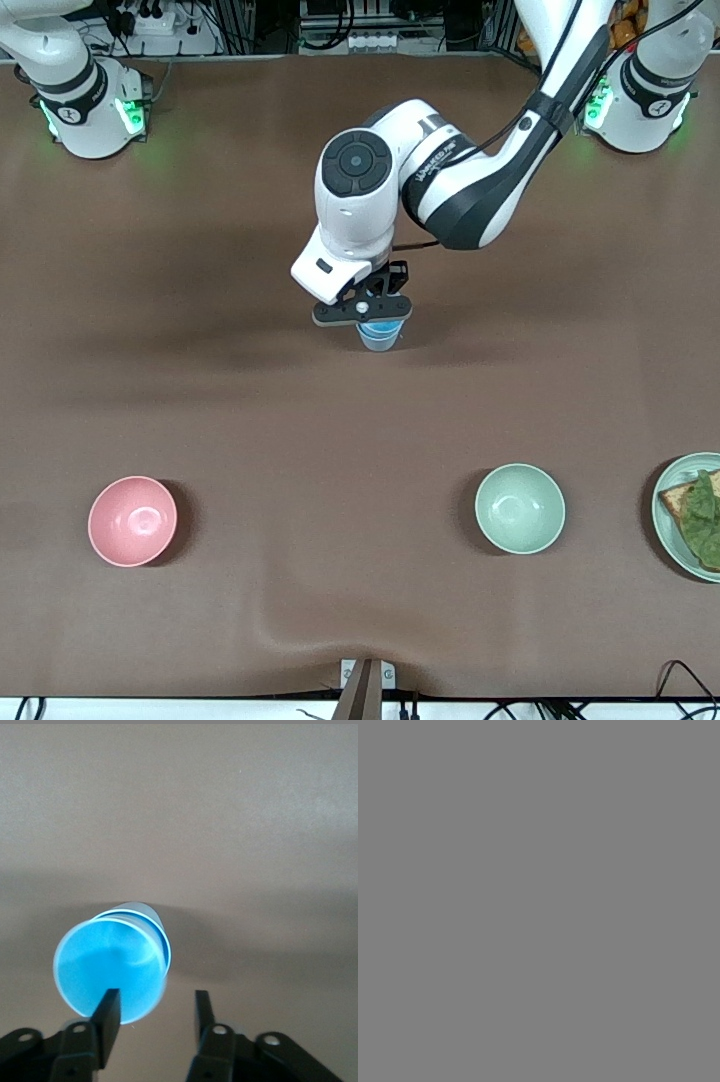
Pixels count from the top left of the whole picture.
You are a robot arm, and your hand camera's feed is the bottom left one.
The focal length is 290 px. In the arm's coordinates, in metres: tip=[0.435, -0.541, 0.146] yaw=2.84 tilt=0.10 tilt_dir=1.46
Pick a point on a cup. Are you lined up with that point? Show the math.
Cup: pixel (110, 968)
Going straight down, the gripper lands at: (160, 968)
Offset right in the picture: about -0.049 m
Offset up in the picture: about -0.015 m
Picture right, in the arm's axes = (cos(yaw), sin(yaw)) = (cos(2.84), sin(2.84)) = (-0.955, 0.297)
Picture up, in the arm's axes = (-sin(yaw), cos(yaw)) = (-0.297, -0.955)
Move = offset right * picture right + offset up * picture up = -0.049 * (-0.955, 0.297) + (-0.015) * (-0.297, -0.955) = (0.051, 0.000) m
Goal = tip + move = (0.435, -0.541) + (0.051, 0.000) = (0.486, -0.541) m
Distance to move = sqrt(0.051^2 + 0.000^2) = 0.051 m
Lined up (within 0.02 m)? 0.051 >= 0.02, so no
